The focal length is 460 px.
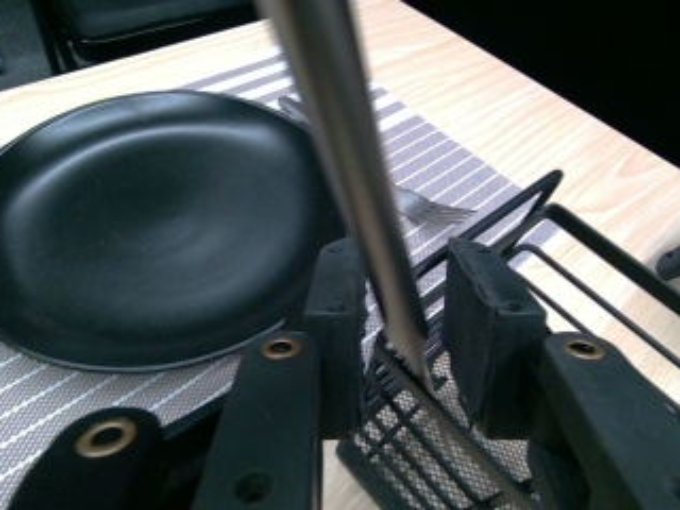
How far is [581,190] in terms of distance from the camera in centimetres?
34.5

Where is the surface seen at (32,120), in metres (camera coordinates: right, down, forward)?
(-0.218, -0.096, 0.340)

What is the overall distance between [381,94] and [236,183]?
166 mm

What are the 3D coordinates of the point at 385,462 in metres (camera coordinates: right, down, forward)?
(0.021, 0.095, 0.210)

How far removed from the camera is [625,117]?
3.296 feet

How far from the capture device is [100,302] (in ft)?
0.808

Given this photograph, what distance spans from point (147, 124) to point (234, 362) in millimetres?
181

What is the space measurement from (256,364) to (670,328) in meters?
0.303

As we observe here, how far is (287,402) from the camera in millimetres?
61

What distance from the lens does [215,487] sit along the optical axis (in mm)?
49

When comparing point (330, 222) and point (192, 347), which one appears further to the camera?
point (330, 222)

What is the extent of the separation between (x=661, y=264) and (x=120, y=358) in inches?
12.42

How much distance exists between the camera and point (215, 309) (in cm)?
24.8

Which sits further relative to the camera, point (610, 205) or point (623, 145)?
point (623, 145)

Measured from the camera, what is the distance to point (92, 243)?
10.61 inches

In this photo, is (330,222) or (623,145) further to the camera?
(623,145)

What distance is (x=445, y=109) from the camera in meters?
0.394
